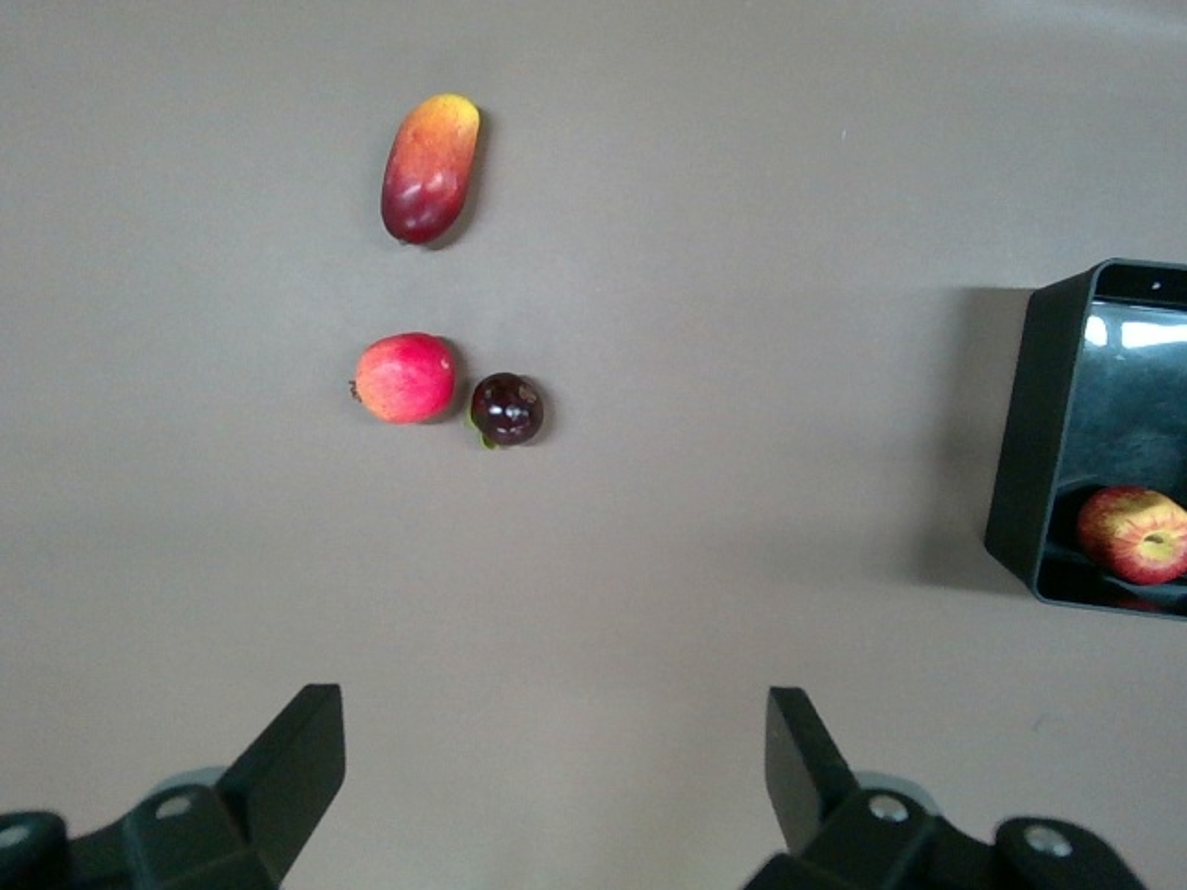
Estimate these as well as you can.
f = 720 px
Is a rightward sweep from the image centre the one that risks meeting the loose fruits?
no

Which half of the photo should I crop off to keep the part of the box @ (1039, 447), left or right?
left

Would the part of the box @ (1039, 447) be in the half of this photo touching the neighbouring image if the neighbour went on the right?
yes

Suppose the image is mirrored across its horizontal midline. Is the loose fruits then right or left of centre?
left

